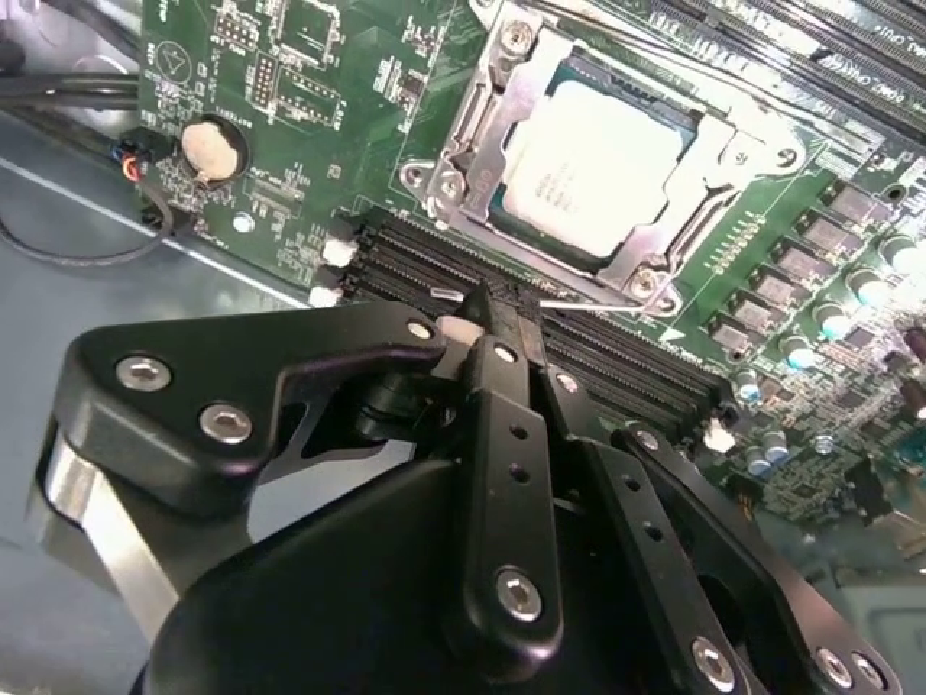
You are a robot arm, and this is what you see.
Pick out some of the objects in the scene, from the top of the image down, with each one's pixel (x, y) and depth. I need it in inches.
black memory slot: [735, 35], 5.7 in
black cable: [31, 84], 8.0 in
black cable: [58, 99], 8.1 in
black cable: [70, 133], 8.8 in
black cable: [149, 191], 7.6 in
silver capacitor: [903, 255], 6.3 in
silver capacitor: [865, 284], 6.6 in
green motherboard: [806, 291], 7.1 in
silver capacitor: [834, 323], 6.9 in
silver capacitor: [799, 354], 7.2 in
black memory slot: [627, 375], 8.3 in
silver capacitor: [747, 385], 7.7 in
silver capacitor: [776, 449], 8.2 in
silver capacitor: [757, 465], 8.4 in

